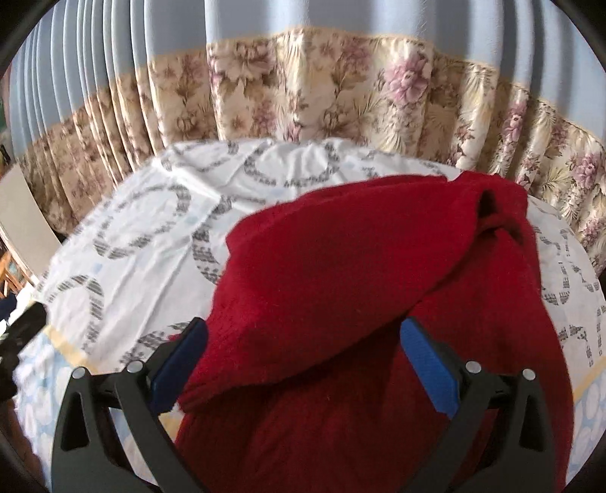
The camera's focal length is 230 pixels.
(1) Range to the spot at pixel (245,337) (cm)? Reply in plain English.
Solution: Approximately 12.3 centimeters.
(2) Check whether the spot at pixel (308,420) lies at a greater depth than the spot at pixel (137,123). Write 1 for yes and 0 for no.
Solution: 0
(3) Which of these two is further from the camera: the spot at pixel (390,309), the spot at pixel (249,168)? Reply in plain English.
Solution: The spot at pixel (249,168), I'd say.
